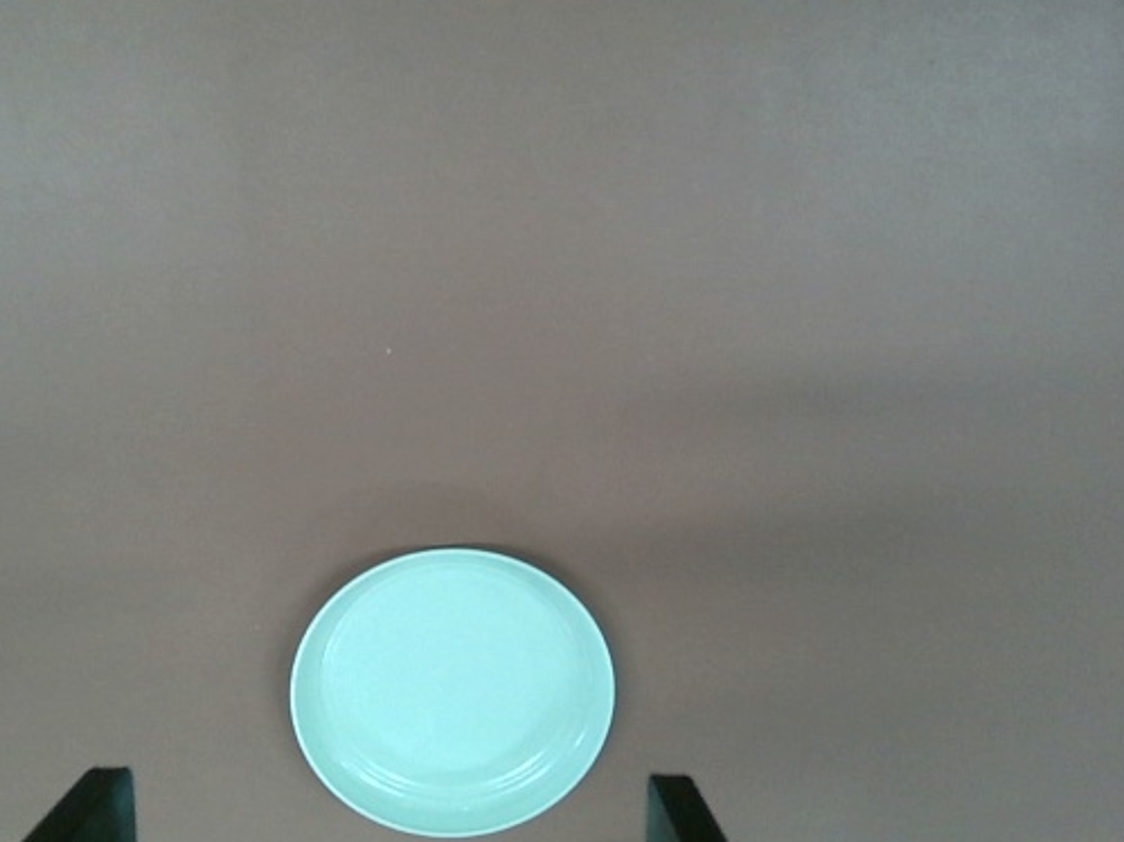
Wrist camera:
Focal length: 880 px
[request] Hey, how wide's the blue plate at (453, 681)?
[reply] 19.8 centimetres
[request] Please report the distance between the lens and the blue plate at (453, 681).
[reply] 55.1 centimetres
